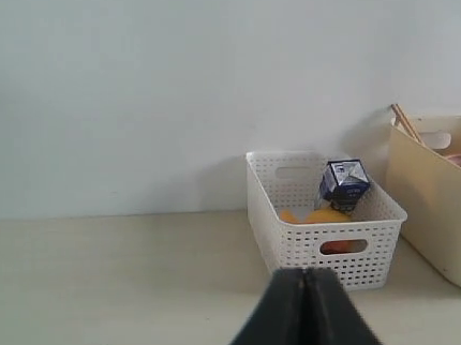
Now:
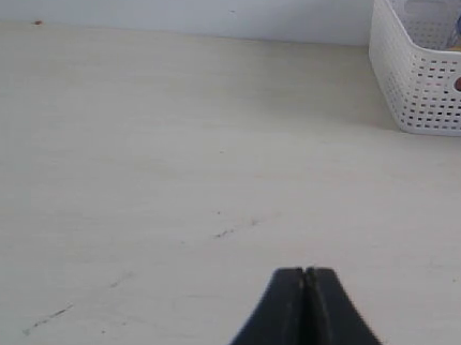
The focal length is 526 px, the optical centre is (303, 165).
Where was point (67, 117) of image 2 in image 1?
out of view
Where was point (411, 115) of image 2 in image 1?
hidden
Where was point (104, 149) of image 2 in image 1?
out of view
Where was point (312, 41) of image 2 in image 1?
[195, 210]
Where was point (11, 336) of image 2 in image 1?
out of view
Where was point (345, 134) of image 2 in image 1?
[228, 306]
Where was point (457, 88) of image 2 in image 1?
[322, 252]
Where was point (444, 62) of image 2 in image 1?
[307, 233]
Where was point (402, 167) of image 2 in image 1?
hidden
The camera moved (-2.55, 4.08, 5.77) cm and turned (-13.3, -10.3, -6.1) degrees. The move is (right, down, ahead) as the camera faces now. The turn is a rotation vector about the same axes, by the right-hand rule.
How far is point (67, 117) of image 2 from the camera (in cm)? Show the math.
Same point in image 1: out of view, so can't triangulate
Estimated depth: about 47.8 cm
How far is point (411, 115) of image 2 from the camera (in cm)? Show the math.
Same point in image 1: hidden, so can't triangulate
Estimated depth: about 50.3 cm
